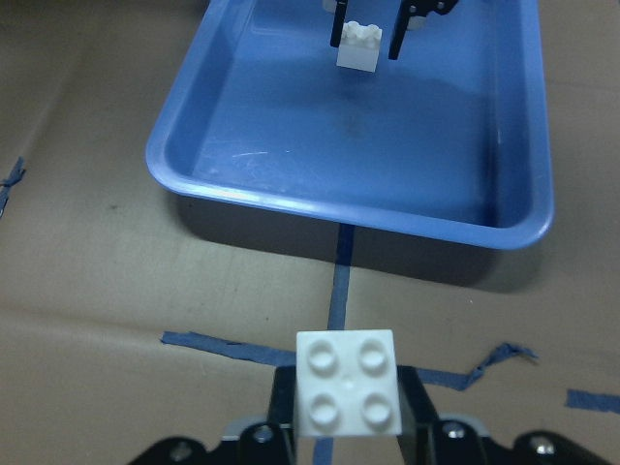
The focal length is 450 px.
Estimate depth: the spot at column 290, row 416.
0.118 meters
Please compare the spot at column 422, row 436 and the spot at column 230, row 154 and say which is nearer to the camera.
the spot at column 422, row 436
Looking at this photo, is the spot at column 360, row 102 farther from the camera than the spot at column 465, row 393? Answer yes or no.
yes
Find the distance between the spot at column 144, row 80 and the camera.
0.361 meters
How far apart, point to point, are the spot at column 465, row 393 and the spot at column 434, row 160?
0.159 meters
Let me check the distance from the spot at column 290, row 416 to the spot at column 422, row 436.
0.034 meters
